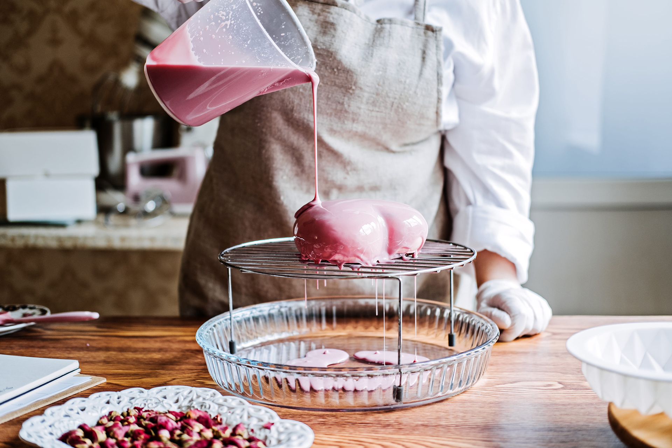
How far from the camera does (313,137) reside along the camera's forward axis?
104 centimetres

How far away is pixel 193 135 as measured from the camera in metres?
2.21

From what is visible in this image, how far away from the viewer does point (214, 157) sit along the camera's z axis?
44.8 inches

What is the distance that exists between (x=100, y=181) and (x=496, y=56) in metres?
1.64

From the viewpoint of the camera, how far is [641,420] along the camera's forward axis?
0.55 metres

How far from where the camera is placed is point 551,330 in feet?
3.06

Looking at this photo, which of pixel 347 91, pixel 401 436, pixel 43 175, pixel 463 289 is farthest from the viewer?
pixel 43 175

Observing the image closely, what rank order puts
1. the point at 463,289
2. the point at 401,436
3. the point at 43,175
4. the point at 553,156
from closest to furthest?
1. the point at 401,436
2. the point at 463,289
3. the point at 43,175
4. the point at 553,156

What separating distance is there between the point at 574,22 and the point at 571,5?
6 cm

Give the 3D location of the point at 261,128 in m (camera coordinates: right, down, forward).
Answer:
(-0.14, -0.17, 1.05)

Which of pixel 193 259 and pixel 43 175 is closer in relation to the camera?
pixel 193 259

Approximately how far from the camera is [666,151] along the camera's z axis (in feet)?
6.87

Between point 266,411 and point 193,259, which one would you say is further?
point 193,259

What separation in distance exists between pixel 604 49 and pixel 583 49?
0.07 m

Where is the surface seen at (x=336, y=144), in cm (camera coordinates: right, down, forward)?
(0, -14, 104)

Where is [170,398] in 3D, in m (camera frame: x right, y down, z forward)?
(-0.18, 0.19, 0.63)

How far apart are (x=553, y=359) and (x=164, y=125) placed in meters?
1.78

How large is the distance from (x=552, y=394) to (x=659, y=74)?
181 cm

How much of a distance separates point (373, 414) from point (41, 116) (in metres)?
2.33

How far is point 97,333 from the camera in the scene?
948mm

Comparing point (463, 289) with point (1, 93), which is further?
point (1, 93)

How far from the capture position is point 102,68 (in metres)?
2.39

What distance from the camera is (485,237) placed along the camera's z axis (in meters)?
1.03
